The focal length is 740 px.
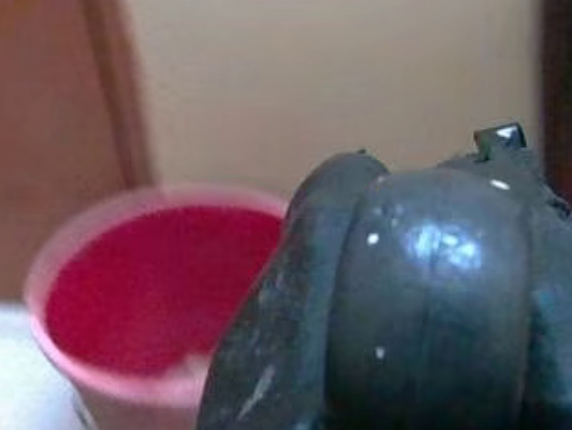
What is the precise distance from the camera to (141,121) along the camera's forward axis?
0.86 m

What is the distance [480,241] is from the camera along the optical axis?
59 millimetres

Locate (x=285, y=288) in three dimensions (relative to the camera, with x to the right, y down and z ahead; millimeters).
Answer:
(0, 7, 69)

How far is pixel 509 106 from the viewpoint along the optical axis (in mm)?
754

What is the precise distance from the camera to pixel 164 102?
83.7 cm

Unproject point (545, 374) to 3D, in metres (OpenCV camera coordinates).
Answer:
(0.021, 0.013, 0.059)

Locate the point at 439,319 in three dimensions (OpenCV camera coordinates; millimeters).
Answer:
(12, 8, 57)

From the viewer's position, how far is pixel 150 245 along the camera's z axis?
2.845 ft

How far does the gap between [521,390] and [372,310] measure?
0.044 feet

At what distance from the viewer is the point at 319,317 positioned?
0.06 meters

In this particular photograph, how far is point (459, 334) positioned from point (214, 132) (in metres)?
0.81

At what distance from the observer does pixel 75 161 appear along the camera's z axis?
0.91 m

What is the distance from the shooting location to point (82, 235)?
2.712ft

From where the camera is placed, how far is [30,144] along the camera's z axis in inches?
35.58
